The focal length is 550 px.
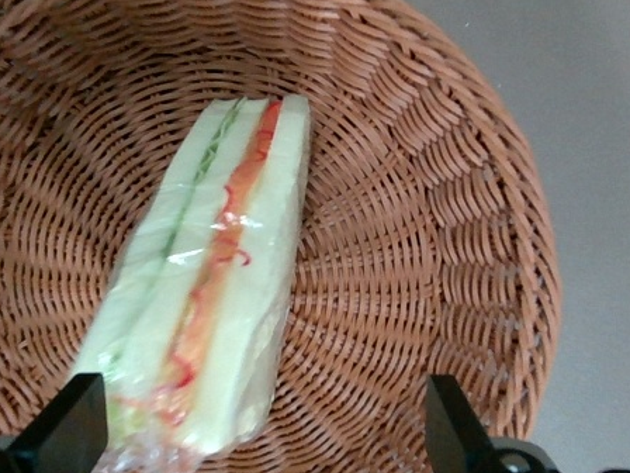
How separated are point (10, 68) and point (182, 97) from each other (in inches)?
2.83

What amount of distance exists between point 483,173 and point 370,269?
69 mm

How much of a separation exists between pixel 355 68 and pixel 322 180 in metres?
0.052

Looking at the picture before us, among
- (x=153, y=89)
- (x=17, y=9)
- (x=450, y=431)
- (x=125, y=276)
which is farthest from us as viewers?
(x=153, y=89)

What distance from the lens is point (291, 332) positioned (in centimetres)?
26.3

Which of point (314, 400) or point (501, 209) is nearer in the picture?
point (501, 209)

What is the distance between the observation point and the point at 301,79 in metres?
0.248

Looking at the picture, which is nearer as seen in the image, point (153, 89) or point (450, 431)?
point (450, 431)

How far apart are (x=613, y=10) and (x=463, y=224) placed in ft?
0.420

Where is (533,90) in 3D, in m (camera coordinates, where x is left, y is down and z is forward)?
(-0.105, -0.070, 0.259)

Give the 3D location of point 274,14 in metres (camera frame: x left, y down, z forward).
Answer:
(0.017, -0.092, 0.222)

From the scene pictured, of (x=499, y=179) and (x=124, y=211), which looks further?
(x=124, y=211)

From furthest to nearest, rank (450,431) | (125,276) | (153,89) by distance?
(153,89) → (125,276) → (450,431)

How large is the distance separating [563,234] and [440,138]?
0.090 meters

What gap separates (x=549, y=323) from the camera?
0.218m

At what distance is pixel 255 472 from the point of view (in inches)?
10.87

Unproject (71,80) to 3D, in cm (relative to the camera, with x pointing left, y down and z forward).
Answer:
(11.2, -7.1, 24.5)

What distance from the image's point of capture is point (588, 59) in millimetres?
257

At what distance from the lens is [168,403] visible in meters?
0.150

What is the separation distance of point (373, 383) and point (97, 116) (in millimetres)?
182

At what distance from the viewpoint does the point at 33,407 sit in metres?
0.271

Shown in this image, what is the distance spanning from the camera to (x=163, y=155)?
25.5cm

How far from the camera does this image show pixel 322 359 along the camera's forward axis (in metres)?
0.265
